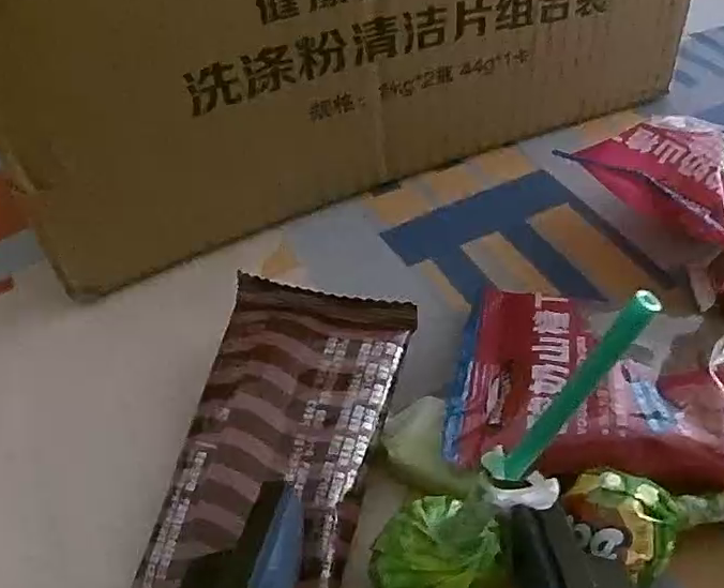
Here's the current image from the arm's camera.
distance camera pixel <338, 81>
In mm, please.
The depth is 173 millimeters.
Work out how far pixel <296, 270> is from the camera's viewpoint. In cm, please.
Roughly 18.9 centimeters from the viewpoint.
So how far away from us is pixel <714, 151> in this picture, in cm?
Estimated at 15.9 centimeters.
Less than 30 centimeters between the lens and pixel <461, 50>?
Yep.
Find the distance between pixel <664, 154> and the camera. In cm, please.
Pixel <664, 154> sits about 16.3 centimeters away.
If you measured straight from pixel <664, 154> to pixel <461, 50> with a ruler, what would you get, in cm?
Close to 6.5 centimeters.
